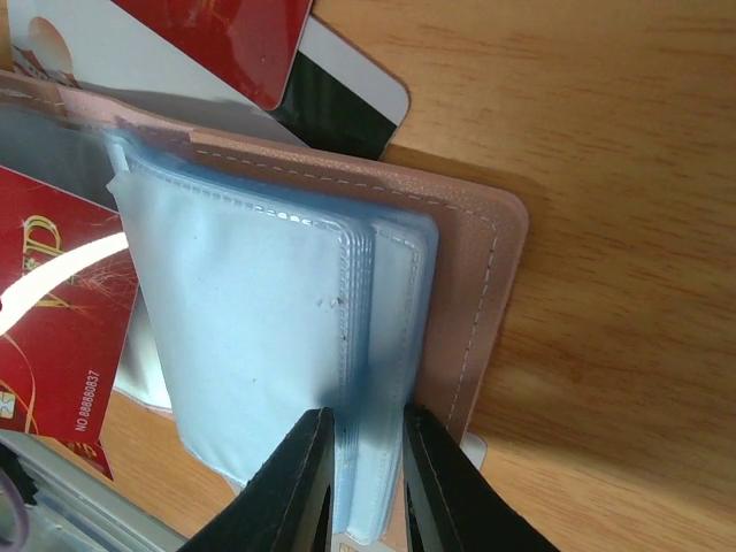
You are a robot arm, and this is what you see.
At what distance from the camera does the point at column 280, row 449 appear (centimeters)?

7.3

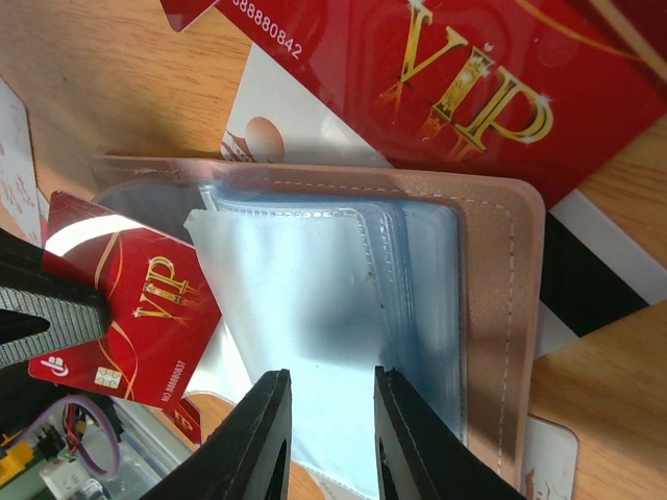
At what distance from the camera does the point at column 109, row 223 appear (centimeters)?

11.5

